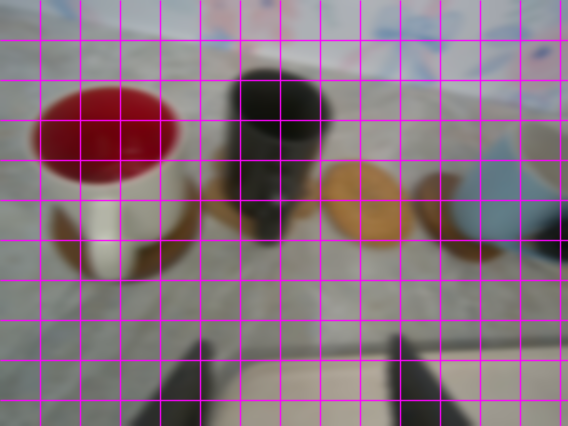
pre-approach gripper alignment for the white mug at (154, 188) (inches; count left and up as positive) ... (3, 0)
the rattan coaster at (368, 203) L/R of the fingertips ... right
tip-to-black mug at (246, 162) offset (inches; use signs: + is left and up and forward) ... (1, 0, 6)
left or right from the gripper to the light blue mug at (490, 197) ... right
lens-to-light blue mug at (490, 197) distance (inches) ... 11
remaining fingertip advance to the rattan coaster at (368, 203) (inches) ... 8
